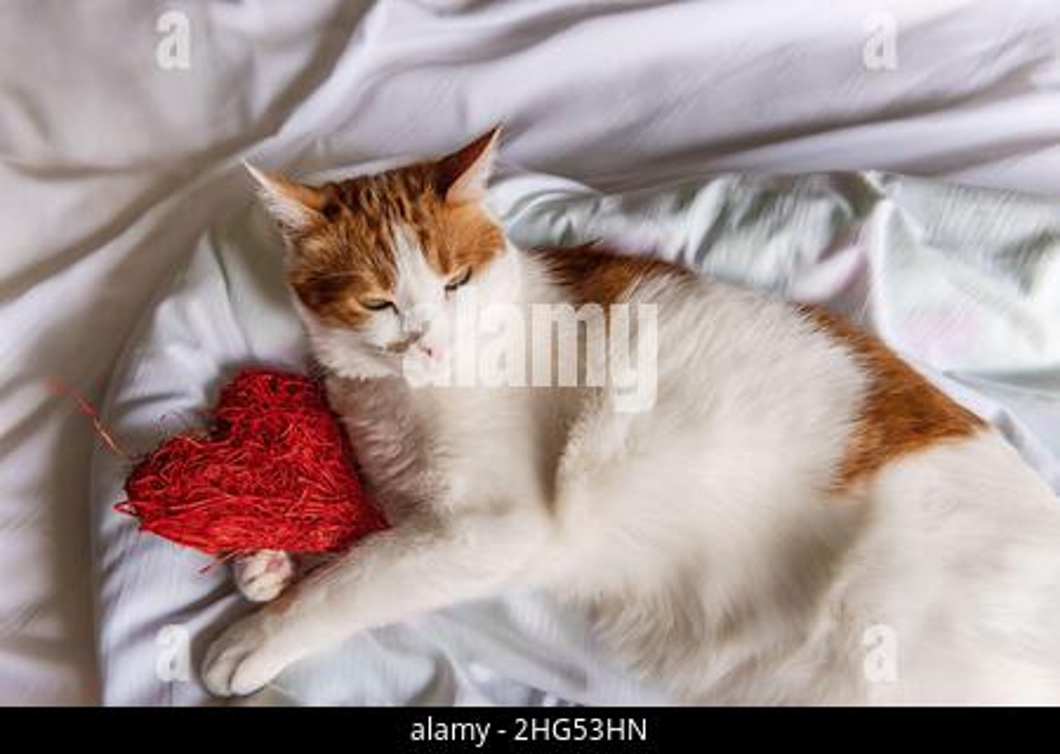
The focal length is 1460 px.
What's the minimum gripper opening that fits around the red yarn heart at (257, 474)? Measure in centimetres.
10.6 cm
